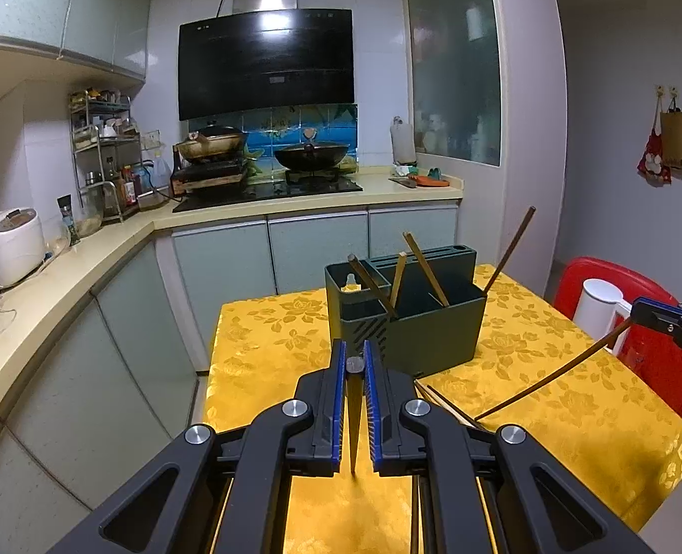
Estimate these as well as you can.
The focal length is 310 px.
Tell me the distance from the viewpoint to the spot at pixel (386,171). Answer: 62.9 inches
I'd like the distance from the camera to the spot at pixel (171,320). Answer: 43.2 inches
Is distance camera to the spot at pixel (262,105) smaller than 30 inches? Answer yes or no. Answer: no
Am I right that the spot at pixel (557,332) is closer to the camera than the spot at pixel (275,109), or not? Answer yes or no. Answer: yes
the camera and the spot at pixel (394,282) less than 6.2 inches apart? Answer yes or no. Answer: no
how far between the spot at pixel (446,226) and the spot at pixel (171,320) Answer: 46.2 inches
